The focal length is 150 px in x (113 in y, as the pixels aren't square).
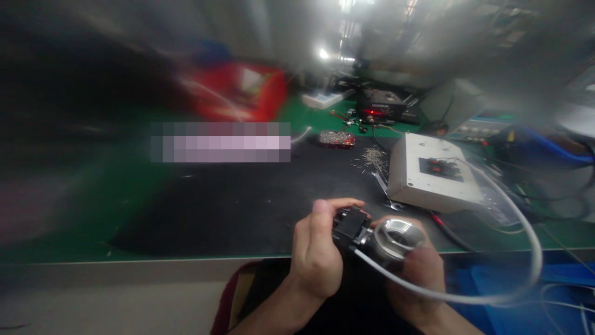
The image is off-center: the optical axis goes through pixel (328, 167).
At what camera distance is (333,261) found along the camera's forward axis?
12.9cm

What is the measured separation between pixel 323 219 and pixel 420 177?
0.191 metres

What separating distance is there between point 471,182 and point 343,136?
0.287 metres

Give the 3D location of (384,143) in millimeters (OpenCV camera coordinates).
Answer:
(160, -93, 419)

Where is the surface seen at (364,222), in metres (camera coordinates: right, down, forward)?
(0.041, 0.083, 0.167)

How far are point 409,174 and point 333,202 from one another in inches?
5.93

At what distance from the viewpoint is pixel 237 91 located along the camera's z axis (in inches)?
15.99

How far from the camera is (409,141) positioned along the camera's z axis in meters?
0.315

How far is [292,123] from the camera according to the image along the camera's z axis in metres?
0.434

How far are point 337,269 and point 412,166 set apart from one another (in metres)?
0.229

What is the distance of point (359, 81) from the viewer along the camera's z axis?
2.342ft

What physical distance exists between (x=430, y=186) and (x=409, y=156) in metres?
0.081

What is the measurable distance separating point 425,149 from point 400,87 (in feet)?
2.095

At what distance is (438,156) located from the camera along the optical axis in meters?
0.290

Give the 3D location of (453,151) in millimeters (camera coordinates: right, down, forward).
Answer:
(264, -47, 308)

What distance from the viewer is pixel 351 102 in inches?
21.46

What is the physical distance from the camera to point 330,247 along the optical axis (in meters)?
0.132

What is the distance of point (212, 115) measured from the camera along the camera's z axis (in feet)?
1.203
